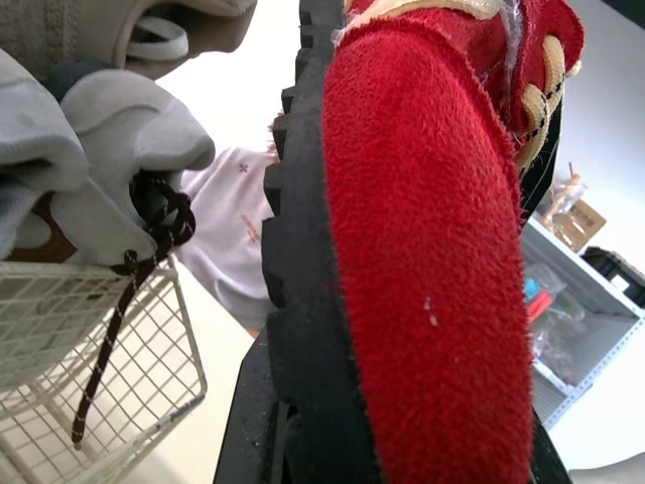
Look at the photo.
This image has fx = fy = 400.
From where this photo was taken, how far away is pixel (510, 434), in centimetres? The camera is 5.7 cm from pixel (510, 434).
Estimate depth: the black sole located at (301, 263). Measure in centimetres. About 6.9 cm.
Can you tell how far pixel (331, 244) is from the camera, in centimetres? The camera is 6.7 cm from pixel (331, 244).
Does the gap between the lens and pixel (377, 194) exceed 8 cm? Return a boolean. false
